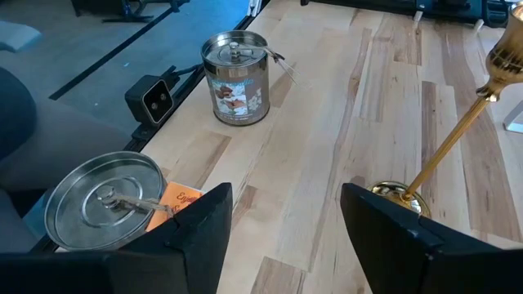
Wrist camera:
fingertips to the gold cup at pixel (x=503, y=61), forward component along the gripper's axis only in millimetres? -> 40 mm in the pointing direction.
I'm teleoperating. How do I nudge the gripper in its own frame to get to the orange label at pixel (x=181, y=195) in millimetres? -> Approximately 69 mm to the left, 39 mm down and 60 mm forward.
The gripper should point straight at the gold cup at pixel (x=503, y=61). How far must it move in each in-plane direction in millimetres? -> Adjust 107 mm to the right and 50 mm up.
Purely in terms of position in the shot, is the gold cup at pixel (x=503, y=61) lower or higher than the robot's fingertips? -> The gold cup at pixel (x=503, y=61) is higher in the shot.
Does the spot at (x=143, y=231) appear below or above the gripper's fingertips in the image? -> The spot at (x=143, y=231) appears below the gripper's fingertips in the image.
